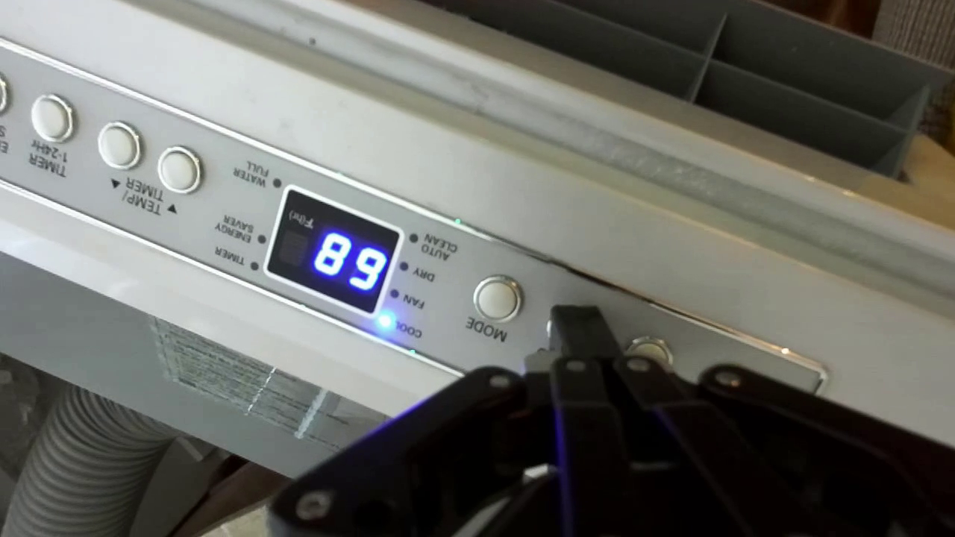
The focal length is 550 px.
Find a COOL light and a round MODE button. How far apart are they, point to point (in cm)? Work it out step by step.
COOL light: pixel (383, 321), depth ≈ 18.5 cm
Round MODE button: pixel (498, 298), depth ≈ 17.6 cm
Difference across the image ≈ 3.9 cm
Depth difference = 18.5 - 17.6 = 0.9 cm
Straight-line distance = √(difference across the image² + depth difference²) = √(3.9² + 0.9²) = 4.0 cm
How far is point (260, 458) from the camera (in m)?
0.291
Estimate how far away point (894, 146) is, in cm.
21.0
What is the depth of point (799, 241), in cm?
17.1
